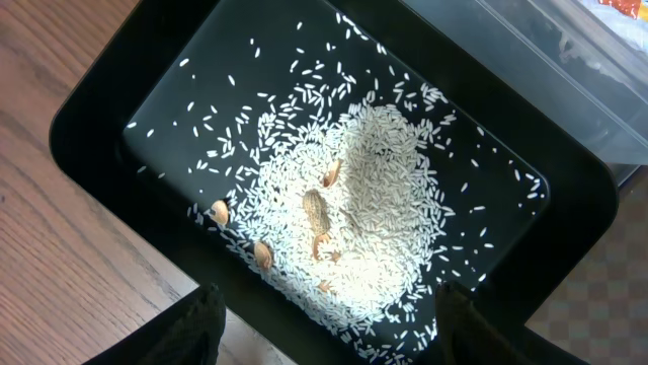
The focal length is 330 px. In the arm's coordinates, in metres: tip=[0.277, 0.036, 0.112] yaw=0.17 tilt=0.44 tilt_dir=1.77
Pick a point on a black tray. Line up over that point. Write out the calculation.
Black tray: at (147, 45)
Where the gripper would land: (327, 233)
Error right in the image ≈ -0.108 m
Error up in the image ≈ 0.113 m
Image right, in the arm's axes = (cos(yaw), sin(yaw)) = (cos(0.17), sin(0.17)) = (0.986, 0.169)
Image up, in the arm's axes = (-sin(yaw), cos(yaw)) = (-0.169, 0.986)
Move = error right · image right + error up · image up = -0.108 · (0.986, 0.169) + 0.113 · (-0.169, 0.986) = (-0.126, 0.093) m
Goal = tip + move = (0.277, 0.036) + (-0.126, 0.093) = (0.151, 0.129) m
Length of the move = √((-0.126)² + 0.093²) = 0.157 m
Already lined up (within 0.02 m)? 0.157 ≥ 0.02, so no
